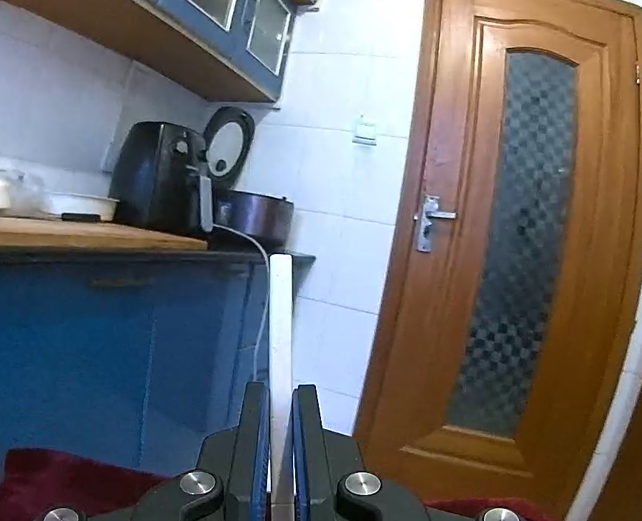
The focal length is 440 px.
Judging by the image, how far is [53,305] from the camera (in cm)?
54.7

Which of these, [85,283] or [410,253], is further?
[410,253]

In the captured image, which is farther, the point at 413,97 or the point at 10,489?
the point at 413,97

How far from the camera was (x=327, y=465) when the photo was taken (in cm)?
8.6

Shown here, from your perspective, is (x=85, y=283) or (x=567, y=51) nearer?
(x=85, y=283)

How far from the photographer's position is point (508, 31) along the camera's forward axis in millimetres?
1301

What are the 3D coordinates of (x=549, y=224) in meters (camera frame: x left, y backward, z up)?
(-0.730, -1.283, 0.119)

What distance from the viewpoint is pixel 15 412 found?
49.1cm

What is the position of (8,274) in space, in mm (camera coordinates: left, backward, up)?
(396, -463, -14)

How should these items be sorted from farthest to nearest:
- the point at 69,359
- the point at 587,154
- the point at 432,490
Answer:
the point at 432,490 > the point at 587,154 > the point at 69,359

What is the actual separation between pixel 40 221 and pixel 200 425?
2.125 ft

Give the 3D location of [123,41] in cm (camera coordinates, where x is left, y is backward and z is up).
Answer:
(53.3, -103.9, 61.8)

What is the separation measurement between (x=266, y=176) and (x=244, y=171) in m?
0.089

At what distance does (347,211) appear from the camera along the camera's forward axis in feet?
4.882

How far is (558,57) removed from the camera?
1.256m

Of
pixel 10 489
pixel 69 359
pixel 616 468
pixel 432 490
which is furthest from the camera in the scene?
pixel 432 490

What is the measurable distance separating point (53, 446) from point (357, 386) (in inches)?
41.96

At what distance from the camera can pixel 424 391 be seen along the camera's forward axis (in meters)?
1.381

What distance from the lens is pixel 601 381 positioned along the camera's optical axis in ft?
3.985

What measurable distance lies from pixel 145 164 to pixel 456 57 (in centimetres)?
106.0

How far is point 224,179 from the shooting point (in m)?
1.509

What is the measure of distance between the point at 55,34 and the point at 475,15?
133.4 cm

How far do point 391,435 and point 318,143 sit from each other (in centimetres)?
103.5
